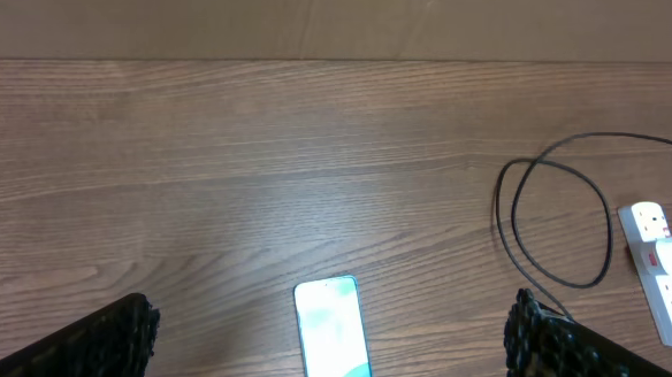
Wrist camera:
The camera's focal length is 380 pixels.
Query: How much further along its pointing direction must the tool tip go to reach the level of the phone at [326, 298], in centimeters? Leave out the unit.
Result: 26.7
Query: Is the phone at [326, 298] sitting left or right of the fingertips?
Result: left
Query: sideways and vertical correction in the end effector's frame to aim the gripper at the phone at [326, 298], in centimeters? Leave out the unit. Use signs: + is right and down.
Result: [-1.2, 24.5]
